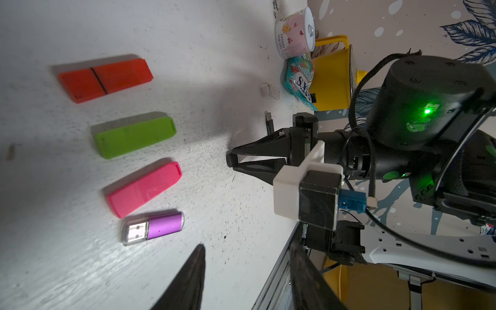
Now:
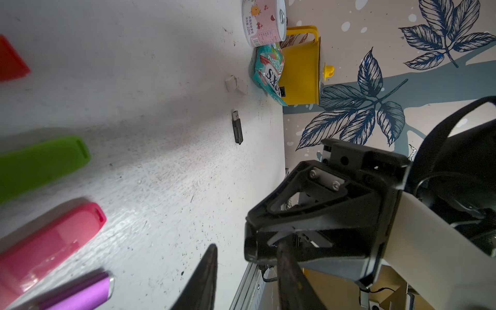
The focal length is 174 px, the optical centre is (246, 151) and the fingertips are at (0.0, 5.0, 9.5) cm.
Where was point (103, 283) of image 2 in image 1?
[178, 217]
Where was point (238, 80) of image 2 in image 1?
[271, 87]
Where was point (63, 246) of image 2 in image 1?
[161, 183]
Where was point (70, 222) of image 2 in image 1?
[165, 170]
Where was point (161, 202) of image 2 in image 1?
[212, 175]
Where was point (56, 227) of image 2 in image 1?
[159, 170]
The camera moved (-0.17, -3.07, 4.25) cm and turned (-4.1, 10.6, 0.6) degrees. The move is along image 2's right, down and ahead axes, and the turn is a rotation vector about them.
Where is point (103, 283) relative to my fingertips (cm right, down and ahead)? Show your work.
Same point in image 1: (178, 217)
Lens distortion: small
Without the rotation = (178, 217) rotated by (4.1, -10.6, -0.6) degrees = (141, 210)
Disparity in y = 210 - 283 = -73 px
Pixels from centre = 210 - 151 = 59 px
Depth = (focal length * move down - pixels from centre * move ahead) / disparity = (174 * (-3.07) - 59 * 4.25) / (-73) = (-534.18 - 250.75) / (-73) = -784.93 / (-73) = 10.8 cm
Right of the camera ~ -8.9 cm
Down from the camera ~ 7.7 cm
Offset = (right, down, depth) - fingertips = (-8.9, 7.7, 10.8) - (0.0, 5.0, 9.5) = (-8.9, 2.7, 1.3) cm
Would the fingertips close on that exact spot? no
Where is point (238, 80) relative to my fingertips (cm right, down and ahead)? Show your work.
Same point in image 1: (271, 87)
Lens distortion: small
Without the rotation = (271, 87) rotated by (4.1, -10.6, -0.6) degrees = (238, 73)
Disparity in y = 73 - 80 = -7 px, too small to triangulate
Depth by eye ~ 28.1 cm
Right of the camera ~ -1.3 cm
Down from the camera ~ -10.7 cm
Offset = (right, down, depth) - fingertips = (-1.3, -10.7, 28.1) - (0.0, 5.0, 9.5) = (-1.3, -15.7, 18.6) cm
Would the fingertips close on that exact spot? no
